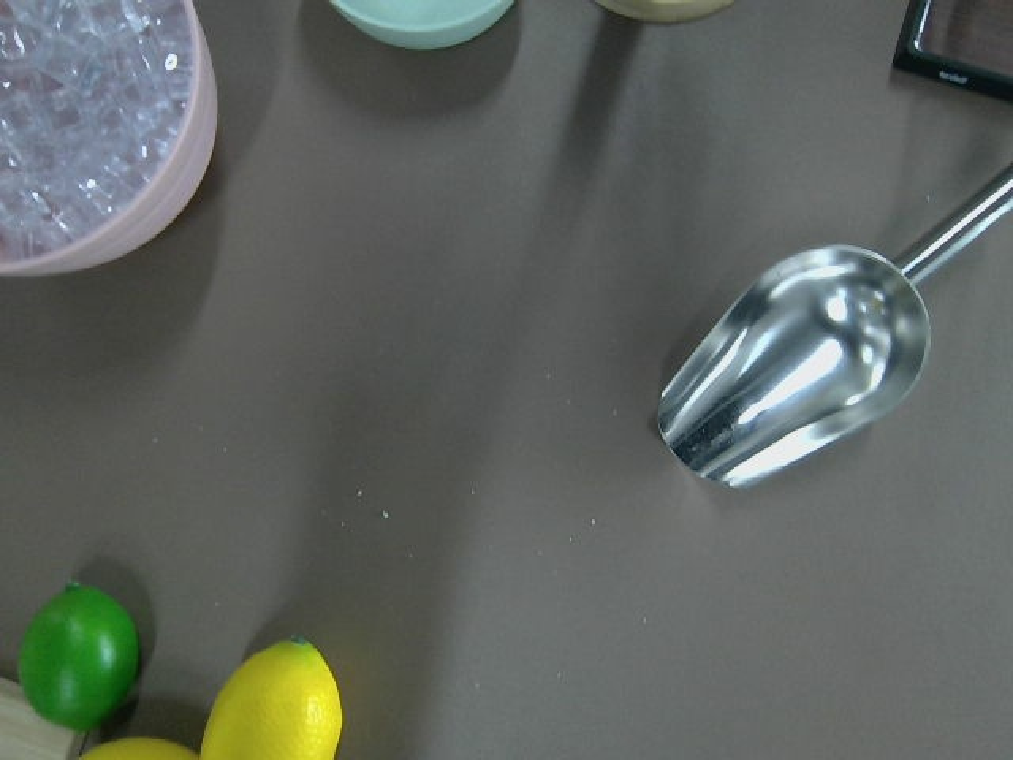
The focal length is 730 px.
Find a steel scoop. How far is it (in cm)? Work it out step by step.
Location: (817, 349)
Edges: (811, 251), (894, 408)
Apparent size = sqrt((894 - 811)^2 + (408 - 251)^2) = 178 px
True size: about 9.4 cm
Depth = focal length * true size / apparent size = 730 * 9.4 / 178 = 38.6 cm
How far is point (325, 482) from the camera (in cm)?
41.8
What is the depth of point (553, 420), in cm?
41.9
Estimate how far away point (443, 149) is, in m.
0.436
